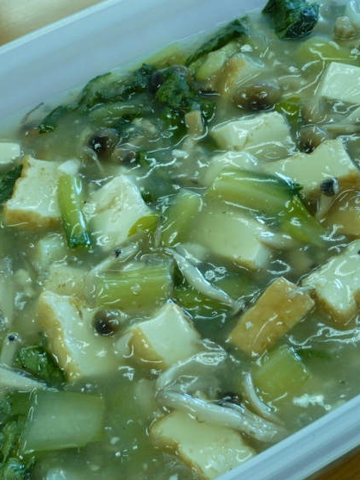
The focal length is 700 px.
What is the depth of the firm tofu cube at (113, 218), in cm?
39.4
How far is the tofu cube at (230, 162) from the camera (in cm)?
37.0
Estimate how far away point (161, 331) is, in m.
0.311
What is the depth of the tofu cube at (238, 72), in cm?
48.4
